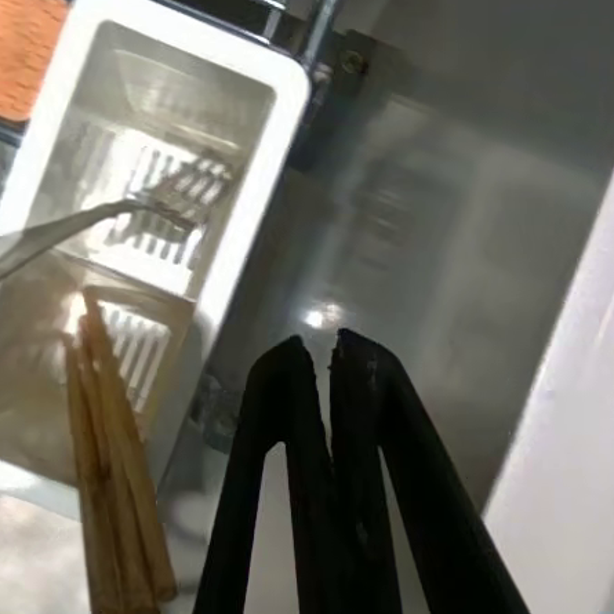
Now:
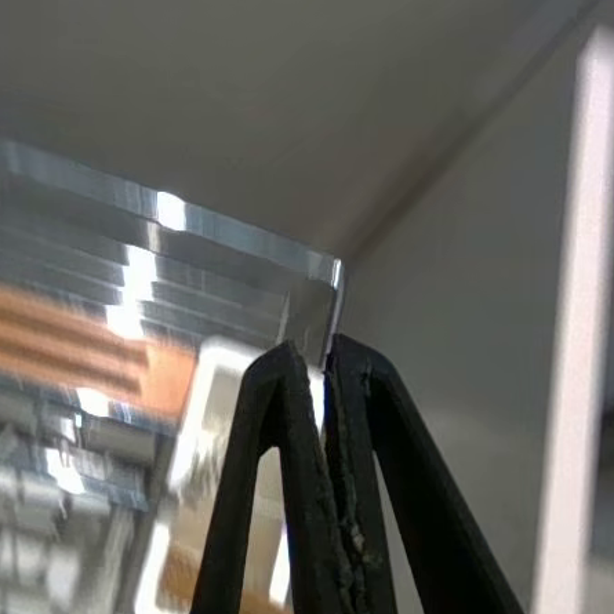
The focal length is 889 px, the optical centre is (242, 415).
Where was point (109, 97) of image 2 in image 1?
out of view
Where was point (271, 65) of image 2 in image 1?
out of view
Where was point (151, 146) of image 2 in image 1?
out of view
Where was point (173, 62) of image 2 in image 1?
out of view
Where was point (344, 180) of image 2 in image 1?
out of view
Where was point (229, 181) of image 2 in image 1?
out of view
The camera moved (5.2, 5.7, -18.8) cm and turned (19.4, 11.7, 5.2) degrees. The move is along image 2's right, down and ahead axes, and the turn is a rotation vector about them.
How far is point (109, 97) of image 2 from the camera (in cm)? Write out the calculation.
In image 1: out of view, so can't triangulate
Estimated depth ≈ 59.8 cm
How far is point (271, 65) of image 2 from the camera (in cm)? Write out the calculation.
In image 1: out of view, so can't triangulate
Estimated depth ≈ 54.8 cm
